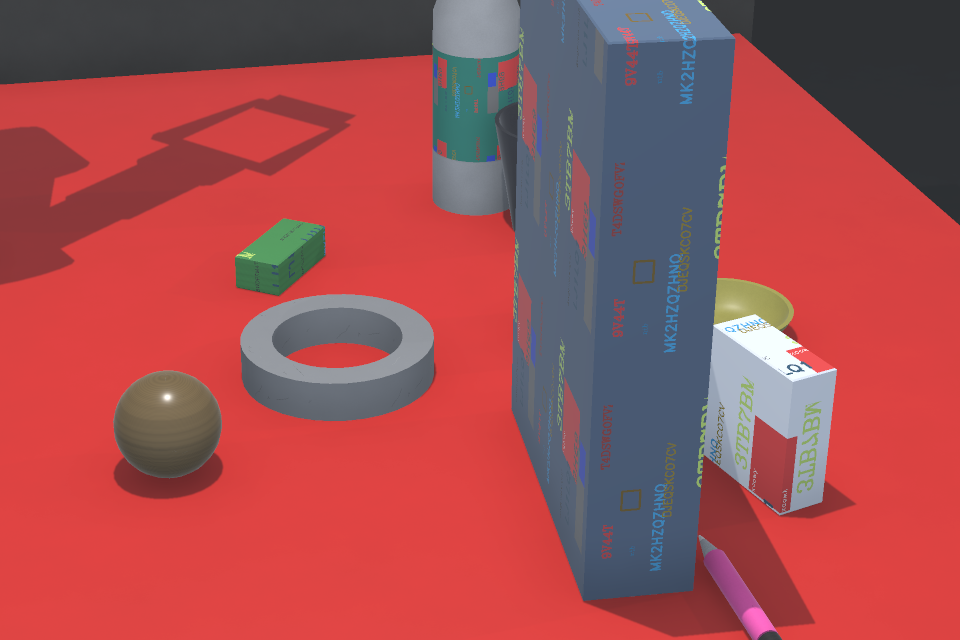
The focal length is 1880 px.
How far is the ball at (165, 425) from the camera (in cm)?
96.6
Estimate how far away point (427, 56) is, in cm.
161.2
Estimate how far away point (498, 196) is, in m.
1.313
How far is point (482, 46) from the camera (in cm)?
125.8
